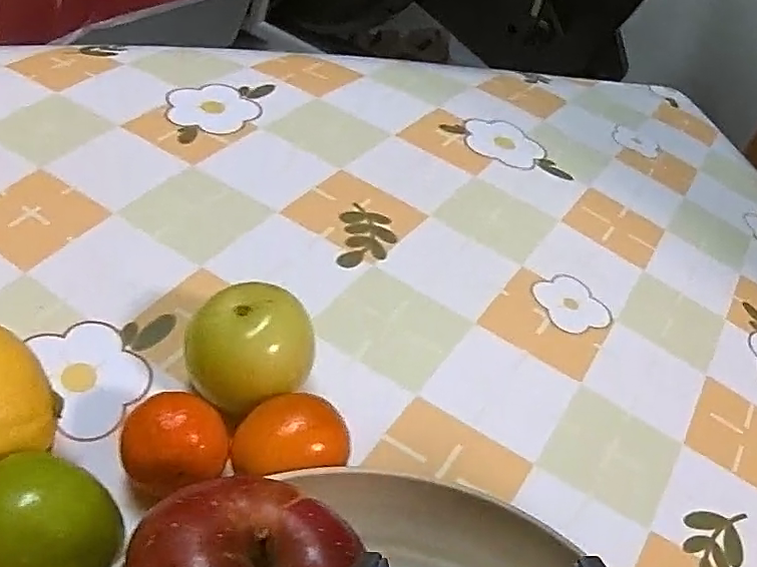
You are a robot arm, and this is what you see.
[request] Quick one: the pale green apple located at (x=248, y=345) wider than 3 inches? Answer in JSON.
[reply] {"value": false}
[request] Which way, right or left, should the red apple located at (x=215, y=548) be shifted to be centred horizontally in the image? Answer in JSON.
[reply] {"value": "right"}
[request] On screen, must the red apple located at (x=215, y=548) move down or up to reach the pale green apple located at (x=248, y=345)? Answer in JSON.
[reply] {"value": "up"}
